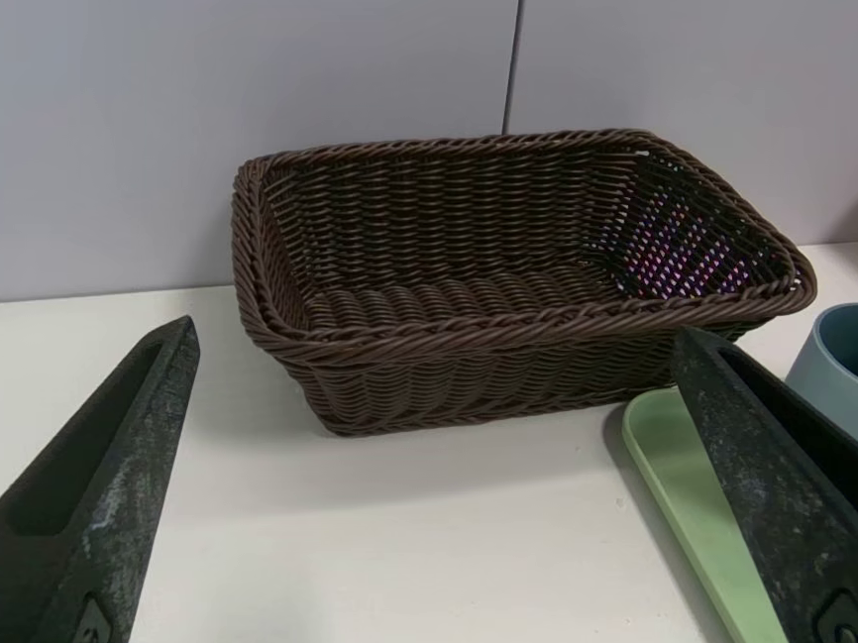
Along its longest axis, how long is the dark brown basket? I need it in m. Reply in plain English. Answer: Looks like 0.296 m.
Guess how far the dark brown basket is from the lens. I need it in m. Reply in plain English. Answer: Around 0.476 m.
